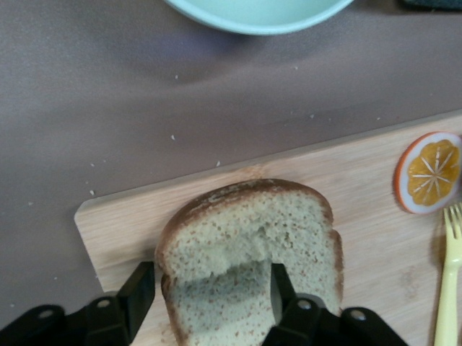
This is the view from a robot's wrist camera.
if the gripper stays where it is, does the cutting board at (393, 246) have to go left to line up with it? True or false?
true

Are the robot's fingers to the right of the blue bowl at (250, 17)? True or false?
false

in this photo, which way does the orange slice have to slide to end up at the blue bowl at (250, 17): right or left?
left

